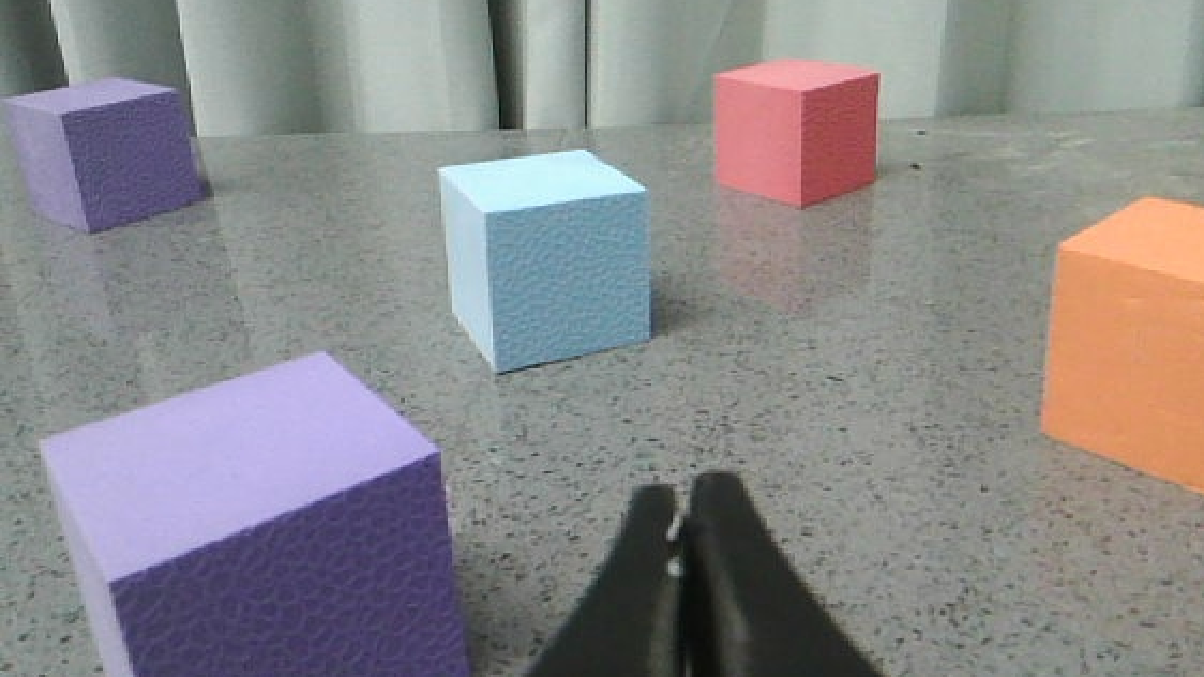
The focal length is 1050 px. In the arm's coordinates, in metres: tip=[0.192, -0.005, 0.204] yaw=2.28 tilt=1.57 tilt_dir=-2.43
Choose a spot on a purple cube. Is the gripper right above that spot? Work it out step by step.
Purple cube: at (253, 519)
Where the gripper would land: below the picture
Gap right in the picture ≈ -0.082 m
Gap up in the picture ≈ 0.065 m
Picture right, in the arm's axes = (cos(yaw), sin(yaw)) = (cos(2.28), sin(2.28)) = (-0.651, 0.759)
Picture up, in the arm's axes = (-sin(yaw), cos(yaw)) = (-0.759, -0.651)
Move = gap right × picture right + gap up × picture up = -0.082 × (-0.651, 0.759) + 0.065 × (-0.759, -0.651) = (0.004, -0.105) m
Goal = tip + move = (0.192, -0.005) + (0.004, -0.105) = (0.196, -0.110) m
Length of the move = √(0.004² + (-0.105)²) = 0.105 m
Lined up (within 0.02 m)? 0.105 ≥ 0.02, so no
